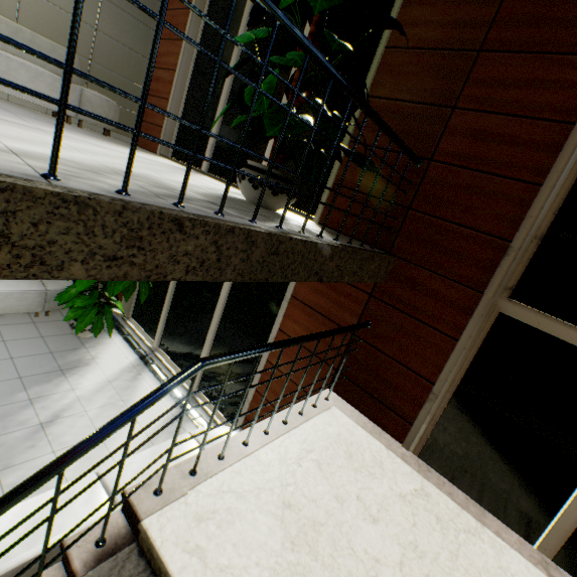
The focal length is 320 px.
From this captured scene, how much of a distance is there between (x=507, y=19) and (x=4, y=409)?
22.7 feet

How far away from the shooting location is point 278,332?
439 cm

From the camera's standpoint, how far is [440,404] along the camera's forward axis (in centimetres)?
328

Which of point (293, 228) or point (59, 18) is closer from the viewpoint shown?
point (293, 228)

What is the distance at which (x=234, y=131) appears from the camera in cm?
514

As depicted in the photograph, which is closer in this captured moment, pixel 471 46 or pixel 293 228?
pixel 293 228

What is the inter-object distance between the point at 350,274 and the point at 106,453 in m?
3.80

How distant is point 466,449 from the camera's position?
3.15 metres

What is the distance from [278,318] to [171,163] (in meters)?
2.98

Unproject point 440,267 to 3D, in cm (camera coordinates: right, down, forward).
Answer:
(149, -21, 311)

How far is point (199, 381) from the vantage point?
5.70 metres

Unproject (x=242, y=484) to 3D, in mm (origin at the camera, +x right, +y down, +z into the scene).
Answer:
(-323, 1387, 2318)

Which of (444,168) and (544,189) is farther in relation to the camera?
(444,168)

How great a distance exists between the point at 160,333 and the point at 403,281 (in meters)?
4.90

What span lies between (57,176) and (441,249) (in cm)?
302

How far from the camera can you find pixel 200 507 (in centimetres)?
208

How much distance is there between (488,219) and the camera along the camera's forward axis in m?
2.85

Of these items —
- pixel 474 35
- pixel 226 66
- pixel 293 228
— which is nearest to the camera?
pixel 226 66

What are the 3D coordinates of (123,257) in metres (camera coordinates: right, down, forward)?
(-0.63, -0.12, 1.25)

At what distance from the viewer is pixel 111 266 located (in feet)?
4.04

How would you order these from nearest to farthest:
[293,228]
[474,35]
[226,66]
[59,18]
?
[226,66], [293,228], [474,35], [59,18]

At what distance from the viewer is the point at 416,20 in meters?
3.21

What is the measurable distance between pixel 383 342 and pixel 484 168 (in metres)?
1.94
